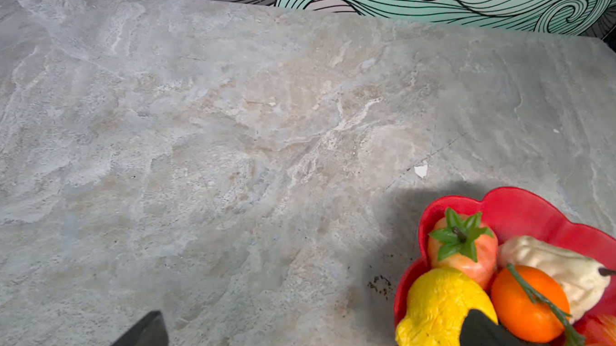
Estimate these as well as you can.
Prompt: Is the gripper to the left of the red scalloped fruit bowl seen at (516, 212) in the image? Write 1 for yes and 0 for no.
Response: 1

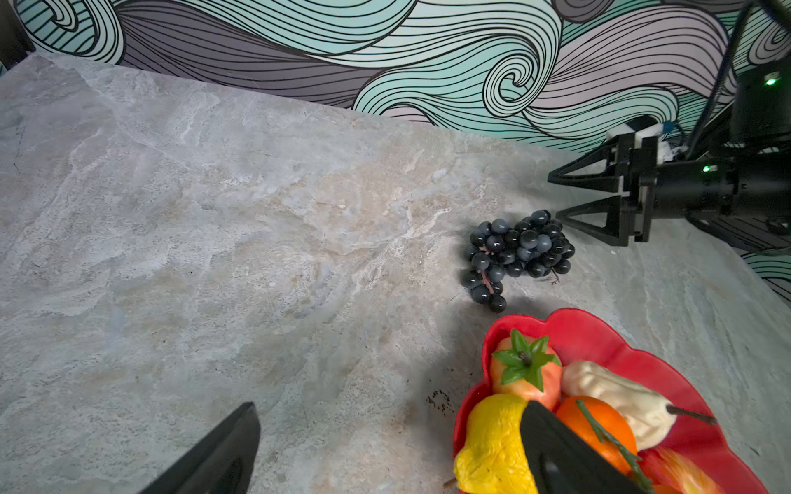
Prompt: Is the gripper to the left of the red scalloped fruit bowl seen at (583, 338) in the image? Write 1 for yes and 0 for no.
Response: 1

